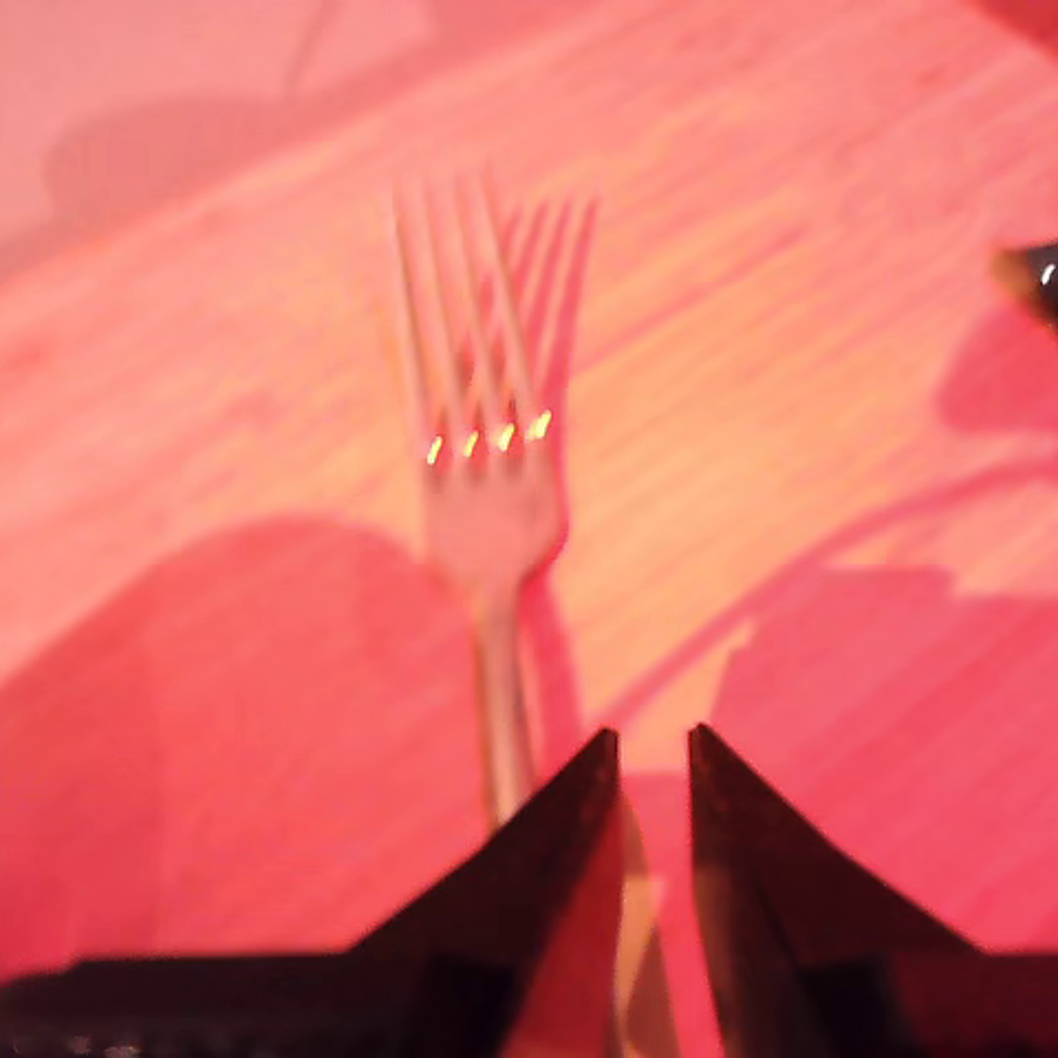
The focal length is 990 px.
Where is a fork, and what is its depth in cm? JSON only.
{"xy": [494, 505], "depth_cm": 18.4}
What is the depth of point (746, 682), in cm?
16.7
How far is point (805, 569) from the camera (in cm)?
17.6
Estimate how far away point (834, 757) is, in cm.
16.0
